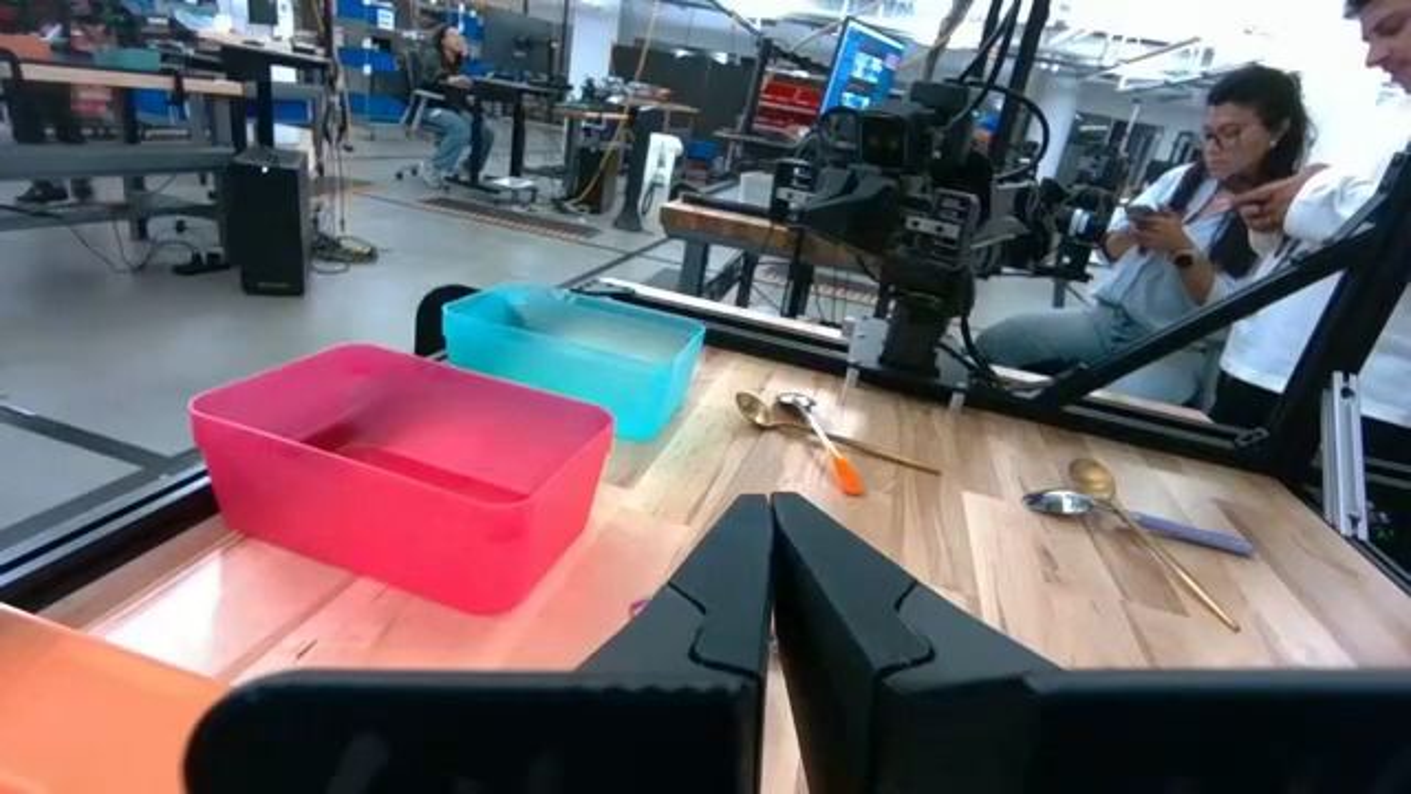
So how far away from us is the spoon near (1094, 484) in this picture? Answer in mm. 570 mm, roughly.
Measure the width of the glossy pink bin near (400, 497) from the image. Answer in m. Something like 0.193 m.
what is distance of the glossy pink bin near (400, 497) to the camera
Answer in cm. 31.8 cm, roughly.
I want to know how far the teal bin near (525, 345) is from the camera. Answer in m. I'd say 0.531 m.
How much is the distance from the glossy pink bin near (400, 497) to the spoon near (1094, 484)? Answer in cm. I get 51.3 cm.
